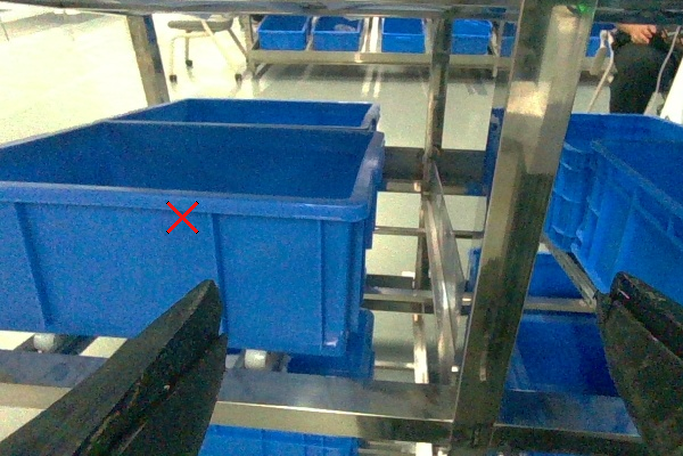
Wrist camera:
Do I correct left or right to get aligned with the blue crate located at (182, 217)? Left, I think.
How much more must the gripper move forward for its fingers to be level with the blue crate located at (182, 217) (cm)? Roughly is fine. Roughly 27 cm.
